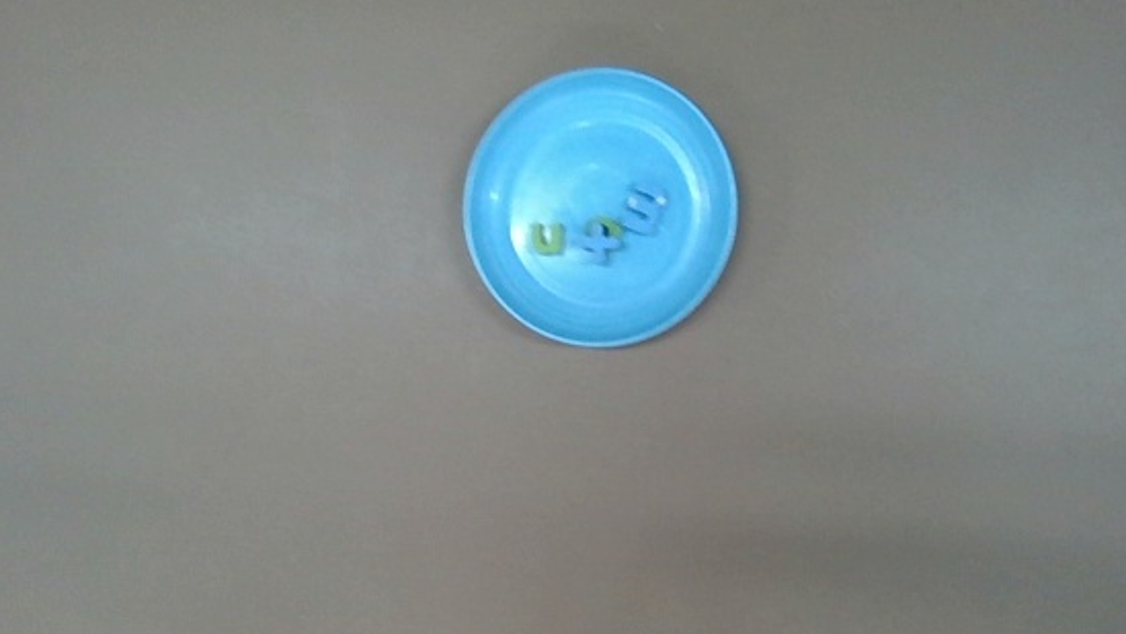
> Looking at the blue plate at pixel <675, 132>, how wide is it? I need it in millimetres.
202 mm
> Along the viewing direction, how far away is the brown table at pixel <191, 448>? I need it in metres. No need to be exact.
0.66 m
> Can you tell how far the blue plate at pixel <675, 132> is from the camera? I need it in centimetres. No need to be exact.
58 cm
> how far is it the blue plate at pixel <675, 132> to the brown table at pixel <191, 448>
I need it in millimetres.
461 mm
